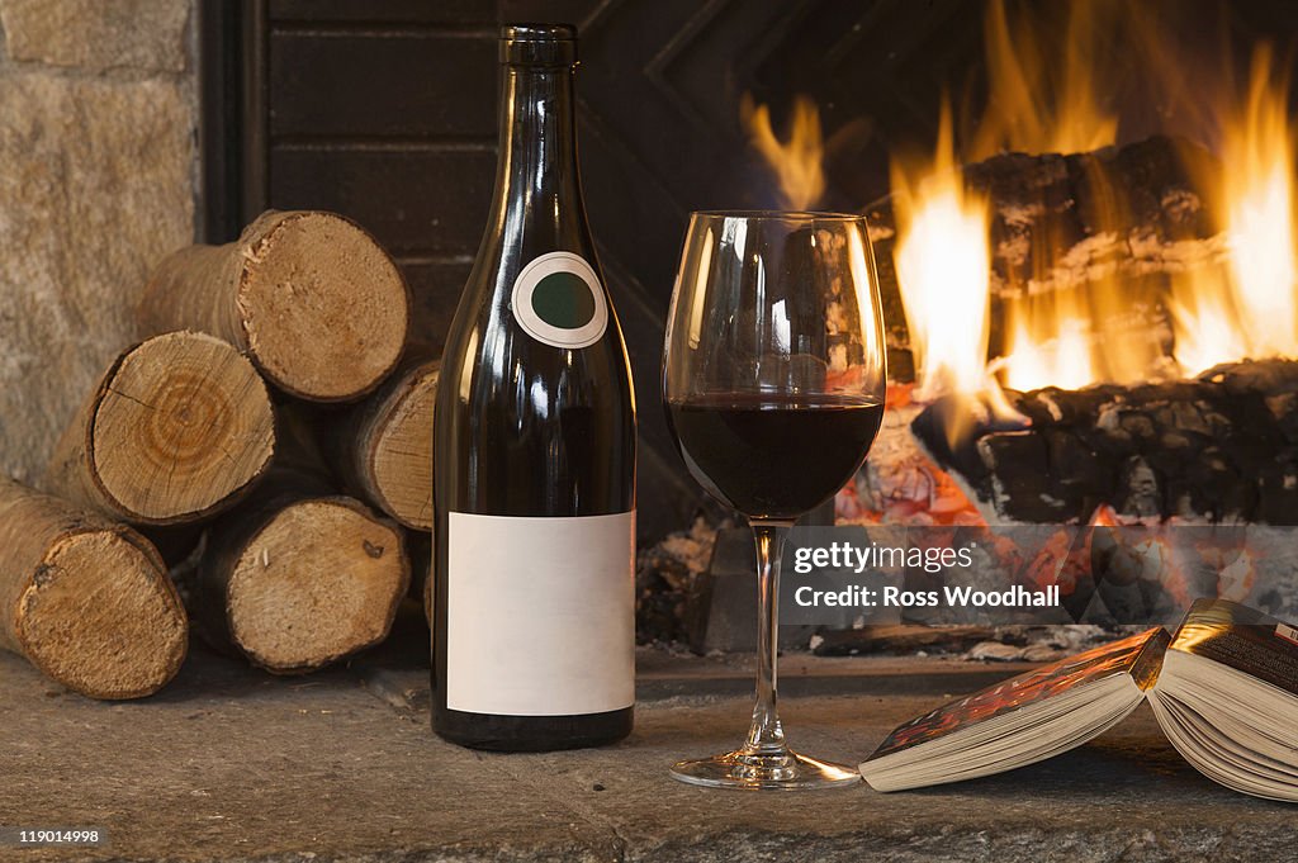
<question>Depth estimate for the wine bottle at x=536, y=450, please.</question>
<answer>1063 mm.</answer>
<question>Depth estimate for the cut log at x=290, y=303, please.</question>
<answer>1227 mm.</answer>
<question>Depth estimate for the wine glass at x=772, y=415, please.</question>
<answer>975 mm.</answer>
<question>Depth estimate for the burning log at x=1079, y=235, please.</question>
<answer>1434 mm.</answer>
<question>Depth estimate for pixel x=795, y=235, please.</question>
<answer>976 mm.</answer>
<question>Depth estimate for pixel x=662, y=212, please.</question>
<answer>1413 mm.</answer>
